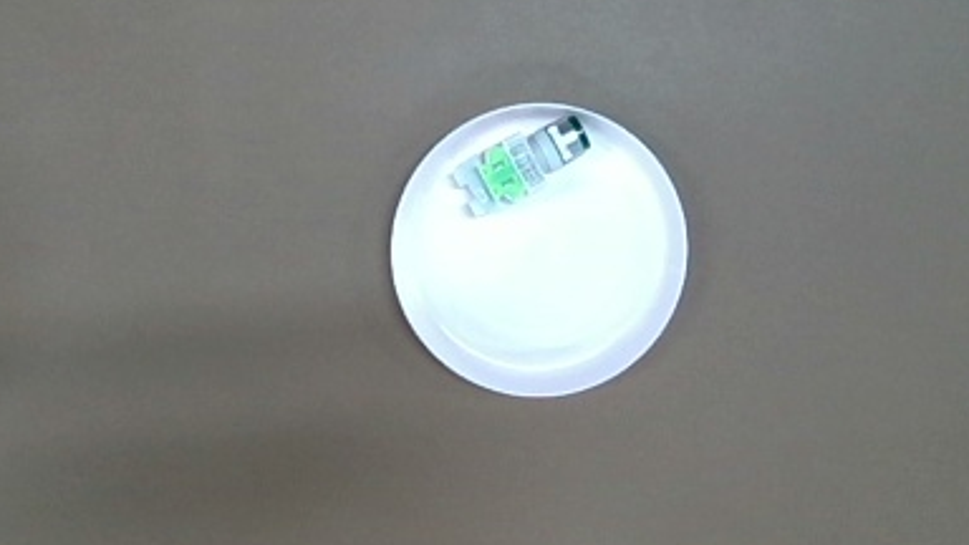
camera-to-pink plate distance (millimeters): 630
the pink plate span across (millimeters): 188
